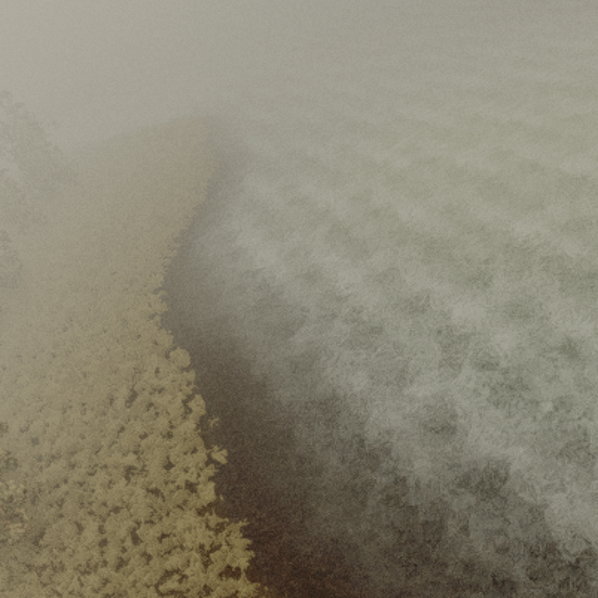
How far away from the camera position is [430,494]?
1182 cm

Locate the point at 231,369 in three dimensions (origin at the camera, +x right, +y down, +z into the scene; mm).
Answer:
(-2506, 2615, 17223)

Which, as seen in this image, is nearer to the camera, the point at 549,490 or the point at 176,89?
the point at 549,490

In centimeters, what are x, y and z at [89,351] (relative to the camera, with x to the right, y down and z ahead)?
(-902, 231, 2010)

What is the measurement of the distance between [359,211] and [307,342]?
9.17 metres

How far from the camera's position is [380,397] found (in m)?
14.6

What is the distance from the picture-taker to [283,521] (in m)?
12.2

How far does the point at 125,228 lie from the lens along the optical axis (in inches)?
1139

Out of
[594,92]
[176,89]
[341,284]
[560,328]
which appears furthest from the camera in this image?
[176,89]

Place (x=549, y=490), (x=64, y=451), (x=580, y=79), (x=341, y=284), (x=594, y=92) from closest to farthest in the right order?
(x=549, y=490) → (x=64, y=451) → (x=341, y=284) → (x=594, y=92) → (x=580, y=79)

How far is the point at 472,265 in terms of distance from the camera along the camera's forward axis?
18358 millimetres

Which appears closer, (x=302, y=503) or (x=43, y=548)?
(x=302, y=503)

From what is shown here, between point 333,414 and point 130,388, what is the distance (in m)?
8.26

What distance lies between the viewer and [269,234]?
24397 mm

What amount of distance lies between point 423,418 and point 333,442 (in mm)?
2638

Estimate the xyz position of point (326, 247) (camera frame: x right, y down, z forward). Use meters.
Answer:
(1.21, -2.31, 22.02)

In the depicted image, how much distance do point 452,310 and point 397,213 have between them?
7.49 meters

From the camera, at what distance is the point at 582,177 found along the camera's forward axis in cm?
2104

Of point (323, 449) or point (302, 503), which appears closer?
point (302, 503)

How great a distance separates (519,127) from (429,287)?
1397cm
